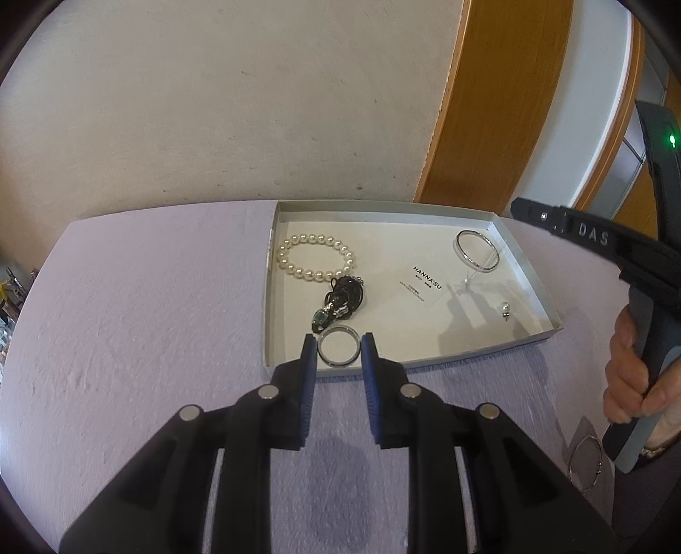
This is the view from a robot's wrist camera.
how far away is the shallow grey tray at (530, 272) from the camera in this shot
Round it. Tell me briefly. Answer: About 26 centimeters.
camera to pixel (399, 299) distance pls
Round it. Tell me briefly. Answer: Estimated at 24 centimeters.
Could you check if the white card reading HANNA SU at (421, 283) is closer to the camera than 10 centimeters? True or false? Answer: False
